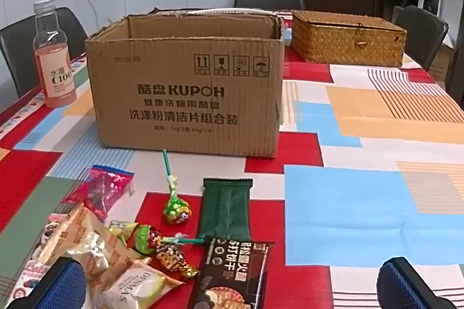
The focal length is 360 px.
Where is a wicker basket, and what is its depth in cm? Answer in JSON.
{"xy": [349, 40], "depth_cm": 73.5}
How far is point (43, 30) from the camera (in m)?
0.525
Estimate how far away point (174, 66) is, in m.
0.385
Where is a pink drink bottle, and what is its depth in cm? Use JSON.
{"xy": [53, 69], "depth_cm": 55.4}
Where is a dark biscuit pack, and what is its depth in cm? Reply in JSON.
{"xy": [227, 304], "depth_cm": 25.0}
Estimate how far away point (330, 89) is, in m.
0.635
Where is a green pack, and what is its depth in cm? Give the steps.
Location: (225, 207)
Endpoints: (200, 208), (248, 209)
Size in pixels = √((248 - 200)² + (209 - 208)²) = 48 px
Real size ≈ 4.8 cm
Depth = focal length × real size / size in pixels = 360 × 4.8 / 48 = 36.0 cm
